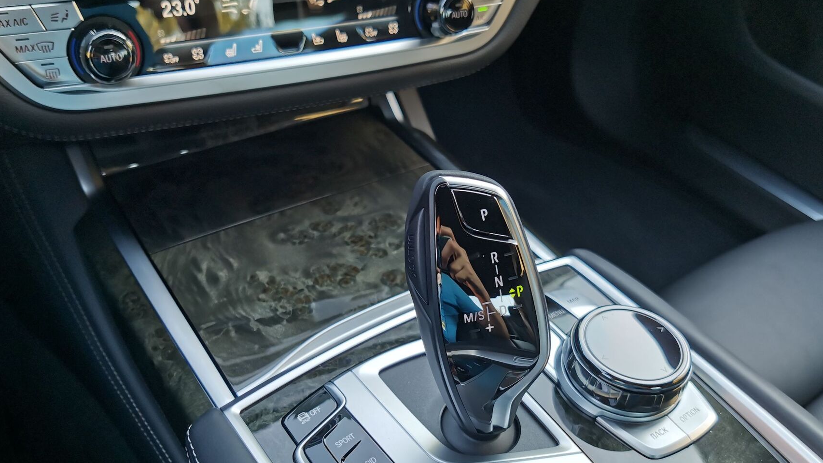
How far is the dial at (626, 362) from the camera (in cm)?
31.7
